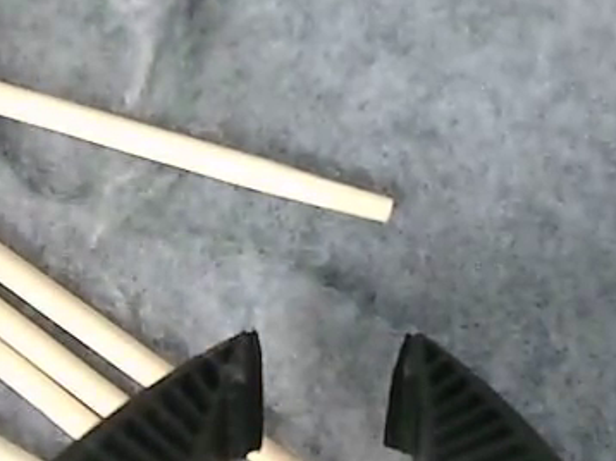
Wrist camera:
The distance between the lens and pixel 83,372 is 14.2 centimetres.
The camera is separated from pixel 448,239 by 14.2 centimetres.
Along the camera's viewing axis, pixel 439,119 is 14.1 centimetres out.
